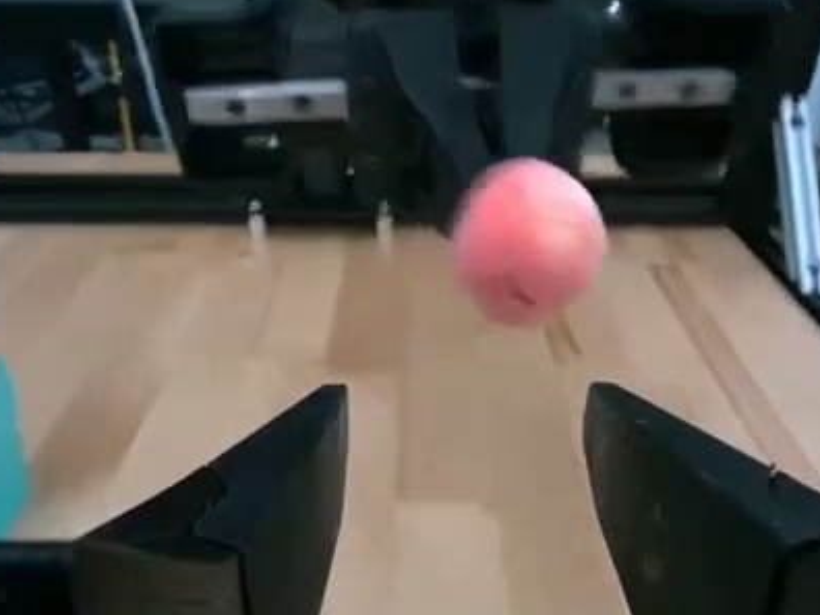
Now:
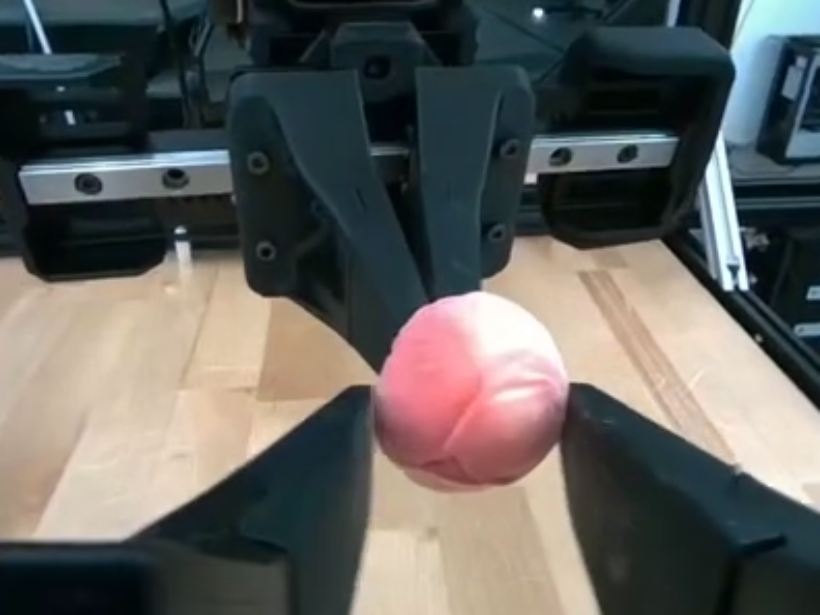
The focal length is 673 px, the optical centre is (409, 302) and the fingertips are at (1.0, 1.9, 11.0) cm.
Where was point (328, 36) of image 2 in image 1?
out of view
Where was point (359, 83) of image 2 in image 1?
[453, 20]
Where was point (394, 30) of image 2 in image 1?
out of view
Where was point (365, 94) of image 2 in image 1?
[458, 30]
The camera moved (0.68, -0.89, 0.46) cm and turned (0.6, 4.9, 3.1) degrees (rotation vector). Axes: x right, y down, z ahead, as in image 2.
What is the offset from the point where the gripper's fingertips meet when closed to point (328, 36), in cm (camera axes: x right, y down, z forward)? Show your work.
Match in image 1: out of view, so can't triangulate
Estimated depth ≈ 16.9 cm
Right of the camera = (x − centre x) × depth ÷ focal length = (328 − 409) × 16.9 ÷ 673 = -2.0 cm
Down from the camera = (y − centre y) × depth ÷ focal length = (36 − 302) × 16.9 ÷ 673 = -6.7 cm
Offset = (right, down, depth) − fingertips = (-2.0, -6.7, 16.9) − (1.0, 1.9, 11.0) = (-3.0, -8.6, 5.9) cm
Would closing now pinch that exact spot? no
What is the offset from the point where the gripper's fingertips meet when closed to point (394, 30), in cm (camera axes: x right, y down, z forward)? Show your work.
Match in image 1: out of view, so can't triangulate
Estimated depth ≈ 16.3 cm
Right of the camera = (x − centre x) × depth ÷ focal length = (394 − 409) × 16.3 ÷ 673 = -0.4 cm
Down from the camera = (y − centre y) × depth ÷ focal length = (30 − 302) × 16.3 ÷ 673 = -6.6 cm
Offset = (right, down, depth) − fingertips = (-0.4, -6.6, 16.3) − (1.0, 1.9, 11.0) = (-1.4, -8.5, 5.3) cm
Would closing now pinch that exact spot? no
